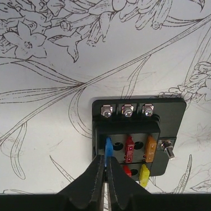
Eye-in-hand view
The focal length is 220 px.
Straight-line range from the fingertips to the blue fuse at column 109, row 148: 0.4in.
